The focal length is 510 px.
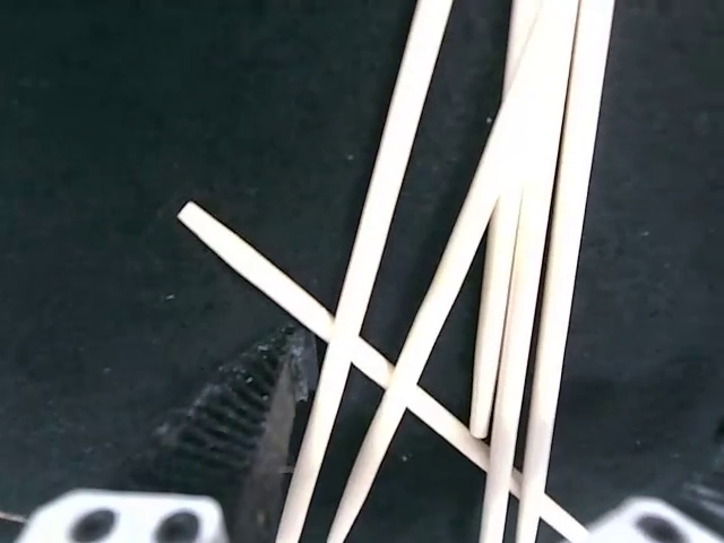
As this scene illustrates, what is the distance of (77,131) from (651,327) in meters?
0.138

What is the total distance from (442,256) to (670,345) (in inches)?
2.64

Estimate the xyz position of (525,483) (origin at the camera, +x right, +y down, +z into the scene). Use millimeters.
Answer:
(46, 60, 140)

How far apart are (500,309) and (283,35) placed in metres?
0.075

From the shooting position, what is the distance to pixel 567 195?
11.2 centimetres

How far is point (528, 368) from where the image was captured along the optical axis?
0.432 ft

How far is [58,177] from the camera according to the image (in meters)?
0.102

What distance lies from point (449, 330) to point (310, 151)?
5.4 centimetres

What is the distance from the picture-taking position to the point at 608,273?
123 mm

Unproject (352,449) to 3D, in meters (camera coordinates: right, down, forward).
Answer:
(-0.001, 0.047, 0.131)

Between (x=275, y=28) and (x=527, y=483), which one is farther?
(x=527, y=483)

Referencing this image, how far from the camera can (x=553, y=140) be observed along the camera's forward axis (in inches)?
4.22

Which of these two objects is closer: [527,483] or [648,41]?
[648,41]

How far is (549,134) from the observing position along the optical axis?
0.106 meters

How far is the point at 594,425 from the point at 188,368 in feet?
0.352

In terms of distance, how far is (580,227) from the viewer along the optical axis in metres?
0.116

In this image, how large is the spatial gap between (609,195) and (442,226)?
0.125 ft

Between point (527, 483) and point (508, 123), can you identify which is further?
point (527, 483)

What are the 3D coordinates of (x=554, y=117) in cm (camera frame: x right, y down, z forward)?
(4.1, -3.0, 10.5)

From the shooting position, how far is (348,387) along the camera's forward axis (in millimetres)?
123

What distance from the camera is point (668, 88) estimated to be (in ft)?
0.355
